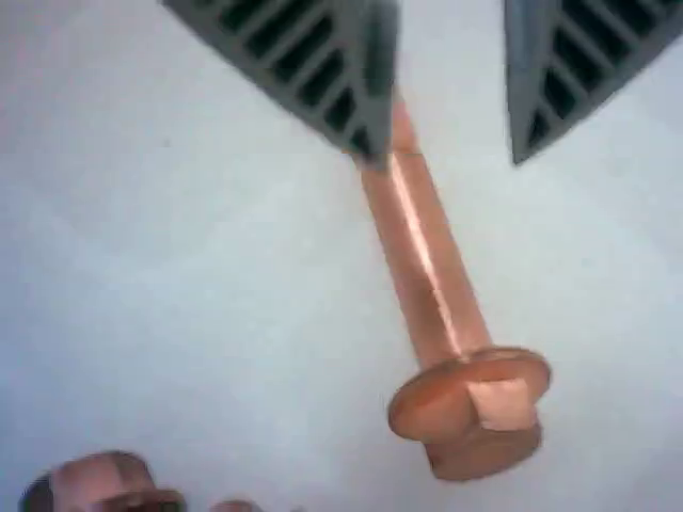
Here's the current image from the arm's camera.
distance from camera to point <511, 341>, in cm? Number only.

17.6

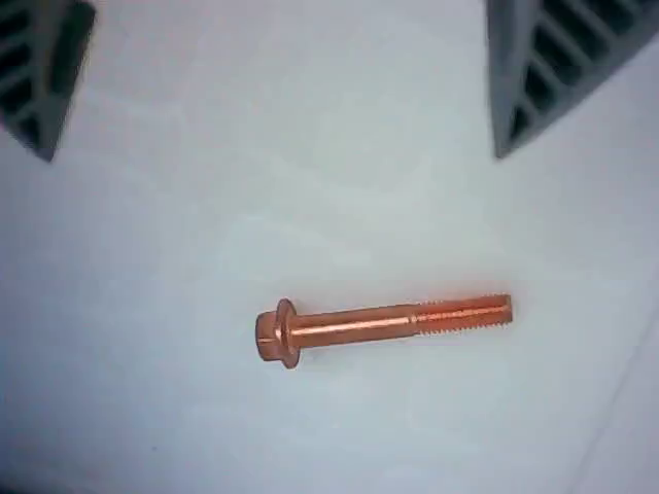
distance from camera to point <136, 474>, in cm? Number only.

21.2

